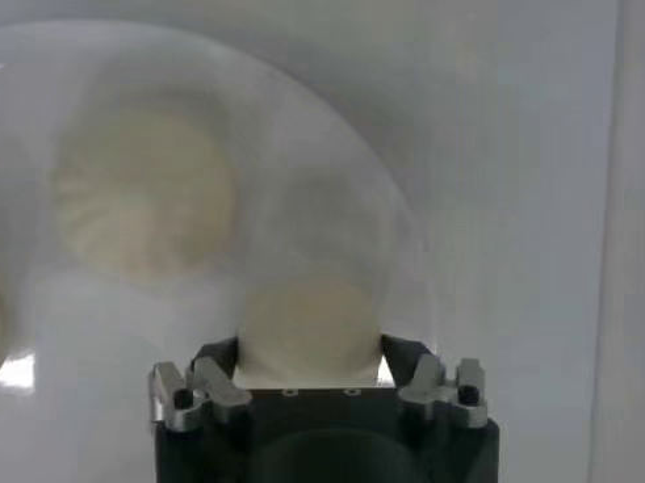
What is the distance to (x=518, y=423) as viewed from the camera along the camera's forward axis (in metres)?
0.296

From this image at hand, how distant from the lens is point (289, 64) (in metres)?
0.233

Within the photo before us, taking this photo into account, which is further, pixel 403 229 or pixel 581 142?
pixel 581 142

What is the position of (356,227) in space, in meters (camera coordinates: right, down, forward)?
(0.017, -0.007, 0.229)

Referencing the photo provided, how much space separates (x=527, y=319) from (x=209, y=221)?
21.8 centimetres

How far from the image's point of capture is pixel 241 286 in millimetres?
221

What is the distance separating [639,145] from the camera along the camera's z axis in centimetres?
31.8

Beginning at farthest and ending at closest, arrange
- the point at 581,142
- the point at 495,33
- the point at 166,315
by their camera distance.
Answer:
the point at 581,142
the point at 495,33
the point at 166,315

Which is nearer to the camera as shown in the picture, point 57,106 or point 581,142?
point 57,106

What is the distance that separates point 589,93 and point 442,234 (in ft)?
0.493

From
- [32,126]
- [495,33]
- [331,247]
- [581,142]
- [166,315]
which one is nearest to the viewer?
[32,126]

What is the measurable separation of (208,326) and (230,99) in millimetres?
112

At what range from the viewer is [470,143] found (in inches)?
10.85

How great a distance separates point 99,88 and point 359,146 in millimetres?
123

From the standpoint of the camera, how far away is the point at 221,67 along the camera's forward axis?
196 mm

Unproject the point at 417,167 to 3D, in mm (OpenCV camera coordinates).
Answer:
(56, -44, 262)

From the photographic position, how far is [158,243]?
0.664 feet

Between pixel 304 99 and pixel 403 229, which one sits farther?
pixel 403 229

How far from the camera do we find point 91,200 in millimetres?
191

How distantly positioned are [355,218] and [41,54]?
0.158 m

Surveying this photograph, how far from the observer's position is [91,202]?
19.1cm

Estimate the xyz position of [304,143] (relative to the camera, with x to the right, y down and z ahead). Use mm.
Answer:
(-9, -48, 215)
